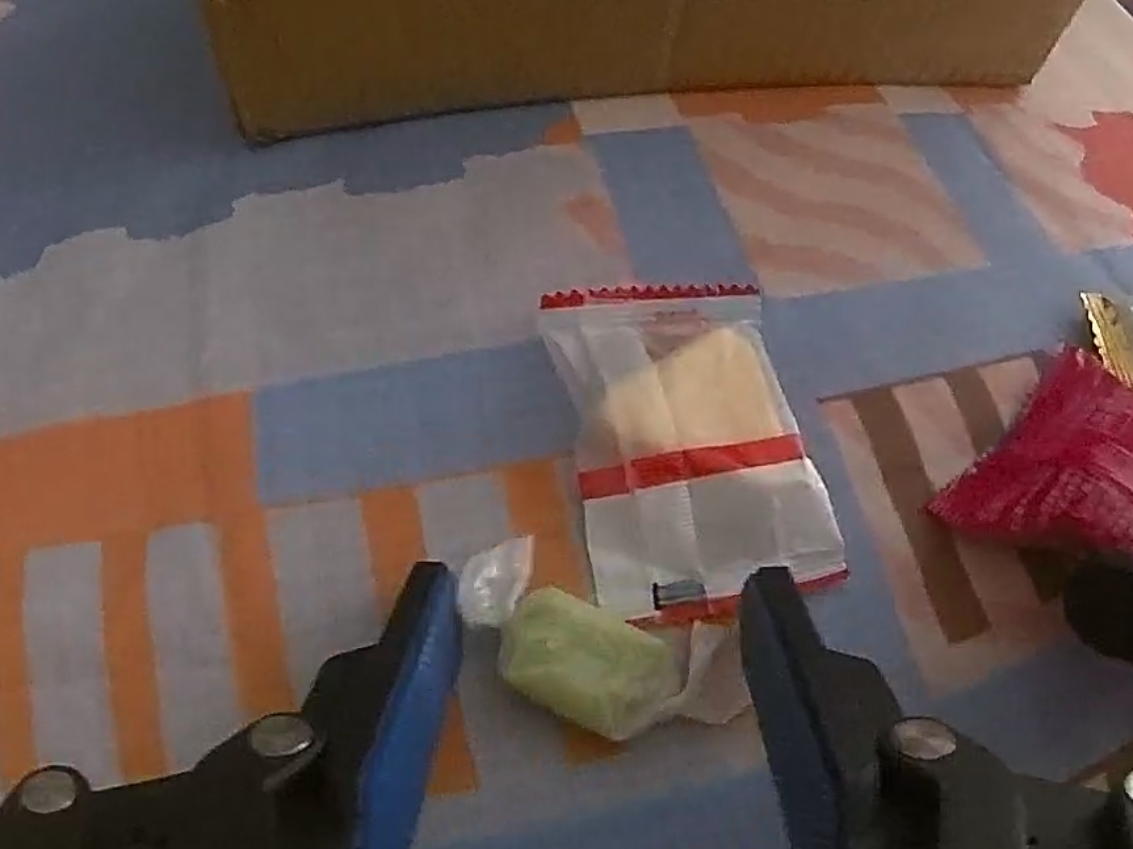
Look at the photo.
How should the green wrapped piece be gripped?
Gently, around its middle
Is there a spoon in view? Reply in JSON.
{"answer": "no"}
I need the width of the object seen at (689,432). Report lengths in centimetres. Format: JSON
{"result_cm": 3.8}
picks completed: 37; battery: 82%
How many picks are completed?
37 picks
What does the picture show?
A gripper's two jaws are around a green wrapped piece on a patterned cloth, with other wrapped items and a cardboard box nearby.
